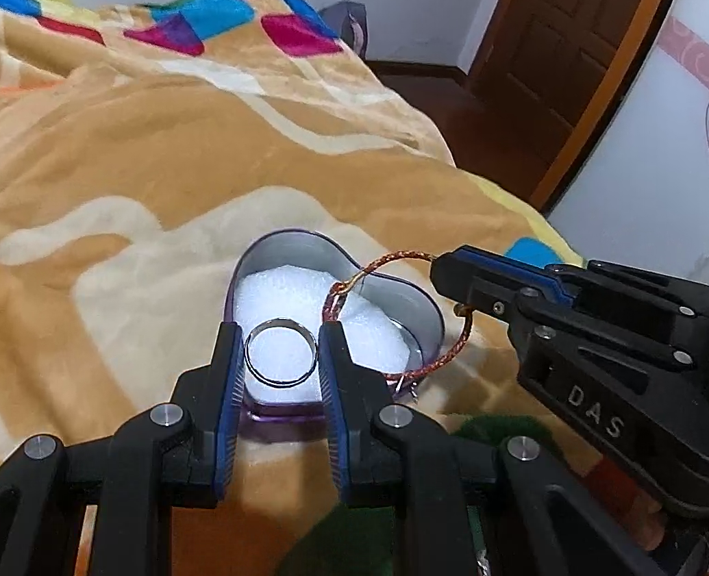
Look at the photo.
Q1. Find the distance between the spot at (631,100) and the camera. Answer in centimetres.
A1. ~88.5 centimetres

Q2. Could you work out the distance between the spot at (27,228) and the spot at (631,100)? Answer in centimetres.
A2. ~126.8 centimetres

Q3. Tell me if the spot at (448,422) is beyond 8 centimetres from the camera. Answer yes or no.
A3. yes

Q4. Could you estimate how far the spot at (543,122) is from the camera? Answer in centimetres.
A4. ~169.8 centimetres

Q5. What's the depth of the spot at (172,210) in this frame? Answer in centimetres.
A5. ~21.3 centimetres

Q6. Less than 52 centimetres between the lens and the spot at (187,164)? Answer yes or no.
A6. yes

